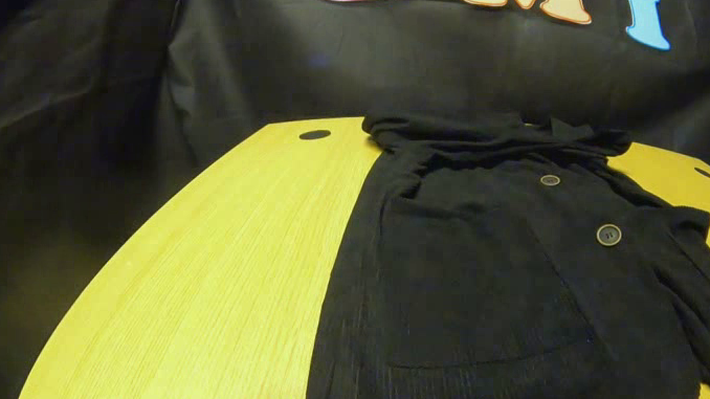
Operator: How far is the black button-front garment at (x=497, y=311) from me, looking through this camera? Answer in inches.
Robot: 6.6
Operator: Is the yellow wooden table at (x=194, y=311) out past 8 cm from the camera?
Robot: Yes.
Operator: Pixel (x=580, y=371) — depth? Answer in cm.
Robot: 12.0
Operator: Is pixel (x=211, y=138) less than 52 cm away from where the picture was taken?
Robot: No.
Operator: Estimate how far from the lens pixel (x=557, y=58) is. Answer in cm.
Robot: 65.2
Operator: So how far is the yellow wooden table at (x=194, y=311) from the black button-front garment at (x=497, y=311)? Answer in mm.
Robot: 195
